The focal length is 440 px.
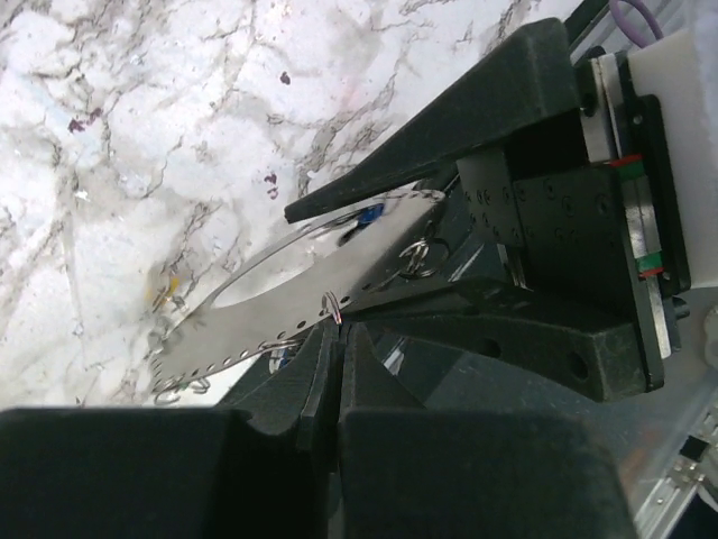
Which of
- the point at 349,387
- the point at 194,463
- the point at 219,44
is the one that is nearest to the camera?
the point at 194,463

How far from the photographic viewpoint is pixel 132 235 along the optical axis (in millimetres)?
317

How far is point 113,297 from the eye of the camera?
0.317 metres

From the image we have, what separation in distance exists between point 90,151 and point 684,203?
1.106 ft

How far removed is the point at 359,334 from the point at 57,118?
0.949 feet

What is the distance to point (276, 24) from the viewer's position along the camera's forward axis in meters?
0.338

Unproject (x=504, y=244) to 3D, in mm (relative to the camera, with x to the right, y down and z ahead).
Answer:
(55, -12, 171)

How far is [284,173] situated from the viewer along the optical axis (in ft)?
1.161

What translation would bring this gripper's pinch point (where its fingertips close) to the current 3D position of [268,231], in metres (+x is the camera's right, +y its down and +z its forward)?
(-0.069, -0.053, 0.206)

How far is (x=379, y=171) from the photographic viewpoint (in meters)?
0.151

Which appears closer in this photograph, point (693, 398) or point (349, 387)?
point (349, 387)

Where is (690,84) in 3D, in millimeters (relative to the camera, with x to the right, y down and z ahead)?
(75, -43, 99)

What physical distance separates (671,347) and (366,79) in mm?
321

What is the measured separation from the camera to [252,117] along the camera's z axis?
1.113 ft

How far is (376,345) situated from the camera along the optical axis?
1.324 feet

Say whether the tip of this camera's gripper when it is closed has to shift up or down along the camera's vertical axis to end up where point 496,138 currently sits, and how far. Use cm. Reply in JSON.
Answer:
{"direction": "up", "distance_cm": 5.5}

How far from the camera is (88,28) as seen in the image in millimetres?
292

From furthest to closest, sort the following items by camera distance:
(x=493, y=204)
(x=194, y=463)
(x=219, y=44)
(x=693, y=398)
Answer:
(x=693, y=398) → (x=219, y=44) → (x=493, y=204) → (x=194, y=463)

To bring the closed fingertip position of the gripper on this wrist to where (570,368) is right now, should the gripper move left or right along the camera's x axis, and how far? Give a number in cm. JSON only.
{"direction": "right", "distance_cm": 6.5}

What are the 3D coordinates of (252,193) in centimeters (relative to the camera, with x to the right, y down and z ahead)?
(-8.6, -6.4, 34.6)

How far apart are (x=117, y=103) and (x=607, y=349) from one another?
333 millimetres

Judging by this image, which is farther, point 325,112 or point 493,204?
point 325,112

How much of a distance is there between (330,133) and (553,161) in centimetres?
26.1

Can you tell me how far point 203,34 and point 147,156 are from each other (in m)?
0.099

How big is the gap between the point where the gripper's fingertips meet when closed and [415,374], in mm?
289

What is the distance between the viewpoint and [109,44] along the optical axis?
0.977 feet

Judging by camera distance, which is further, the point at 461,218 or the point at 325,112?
the point at 461,218
